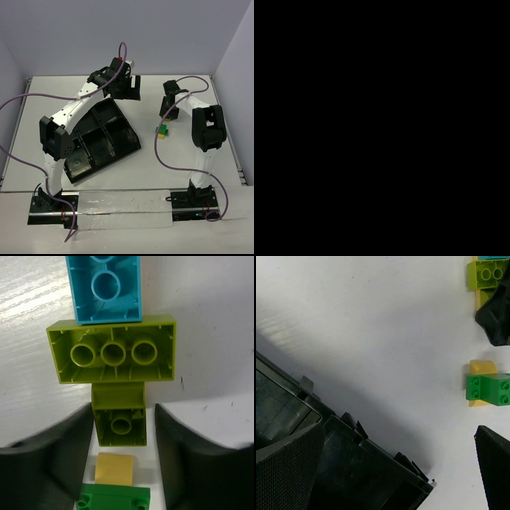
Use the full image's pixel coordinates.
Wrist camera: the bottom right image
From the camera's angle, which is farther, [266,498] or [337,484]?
[337,484]

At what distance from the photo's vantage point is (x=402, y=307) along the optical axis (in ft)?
1.104

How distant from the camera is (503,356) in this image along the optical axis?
1.233 ft

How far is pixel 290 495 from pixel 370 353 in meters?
0.240

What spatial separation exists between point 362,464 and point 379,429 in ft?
0.159

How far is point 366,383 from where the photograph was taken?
13.44 inches

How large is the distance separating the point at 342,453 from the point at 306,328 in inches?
5.94

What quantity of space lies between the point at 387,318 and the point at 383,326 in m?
0.011

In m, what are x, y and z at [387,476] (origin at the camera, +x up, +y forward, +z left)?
(-0.122, 0.362, -0.007)

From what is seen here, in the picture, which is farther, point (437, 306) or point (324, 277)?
point (437, 306)

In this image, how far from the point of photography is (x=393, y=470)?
282 millimetres

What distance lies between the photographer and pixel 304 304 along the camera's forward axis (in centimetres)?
31.4

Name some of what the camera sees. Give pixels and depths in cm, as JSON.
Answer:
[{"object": "lime brick", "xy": [488, 273], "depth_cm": 32.8}, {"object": "green brick", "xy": [496, 390], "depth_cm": 31.3}]

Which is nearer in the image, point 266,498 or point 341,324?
point 266,498

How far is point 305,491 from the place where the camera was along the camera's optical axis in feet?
0.419

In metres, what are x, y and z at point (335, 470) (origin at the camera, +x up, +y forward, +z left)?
(-0.106, 0.341, 0.057)

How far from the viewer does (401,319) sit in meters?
0.338

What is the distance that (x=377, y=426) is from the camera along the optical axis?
352 mm
